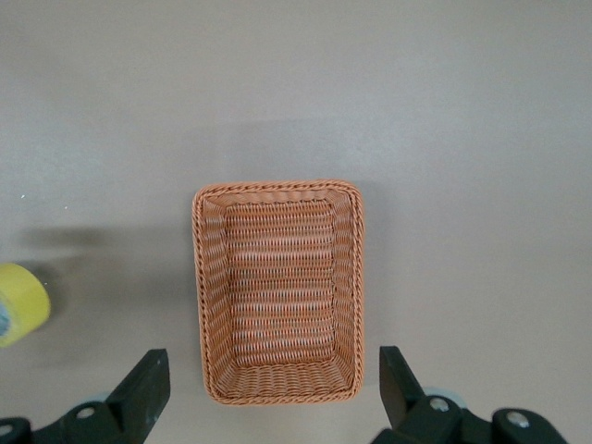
[INFO] pixel (178, 25) z-depth: 53.2 cm
[INFO] pixel (87, 122) depth from viewpoint: 54.9 cm
[INFO] nearer item, pixel (544, 425) vs pixel (34, 141): Pixel (544, 425)
